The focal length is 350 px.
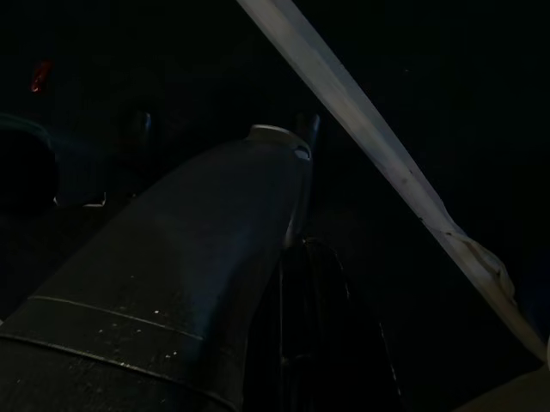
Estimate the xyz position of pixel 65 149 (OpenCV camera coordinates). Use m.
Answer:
(-0.219, -0.052, 0.360)

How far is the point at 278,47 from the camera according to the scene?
0.593 m

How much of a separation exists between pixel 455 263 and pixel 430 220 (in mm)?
115

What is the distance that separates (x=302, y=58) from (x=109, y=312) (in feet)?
1.979

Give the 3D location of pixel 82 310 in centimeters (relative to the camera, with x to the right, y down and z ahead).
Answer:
(-4.6, 2.7, 8.2)

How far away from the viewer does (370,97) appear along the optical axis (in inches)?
23.94

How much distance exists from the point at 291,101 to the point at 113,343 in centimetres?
63.2

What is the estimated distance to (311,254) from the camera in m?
0.087

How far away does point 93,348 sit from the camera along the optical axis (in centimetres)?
7.6

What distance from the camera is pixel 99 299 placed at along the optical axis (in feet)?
0.276

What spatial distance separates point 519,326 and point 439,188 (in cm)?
38.2

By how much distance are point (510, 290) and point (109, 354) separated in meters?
0.827

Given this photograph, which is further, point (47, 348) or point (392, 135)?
point (392, 135)

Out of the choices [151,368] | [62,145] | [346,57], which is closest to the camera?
[151,368]

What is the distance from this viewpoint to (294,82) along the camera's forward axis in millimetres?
661

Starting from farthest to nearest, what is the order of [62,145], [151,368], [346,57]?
[346,57] → [62,145] → [151,368]

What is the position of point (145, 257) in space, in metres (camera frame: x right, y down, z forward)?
(-0.036, 0.016, 0.094)

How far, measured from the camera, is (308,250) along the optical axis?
0.293 ft

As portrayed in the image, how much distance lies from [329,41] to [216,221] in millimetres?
553

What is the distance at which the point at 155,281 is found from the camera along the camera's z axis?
0.089 meters

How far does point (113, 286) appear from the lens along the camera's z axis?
0.087 metres

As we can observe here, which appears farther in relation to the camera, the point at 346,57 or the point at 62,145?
the point at 346,57

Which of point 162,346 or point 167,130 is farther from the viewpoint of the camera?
point 167,130
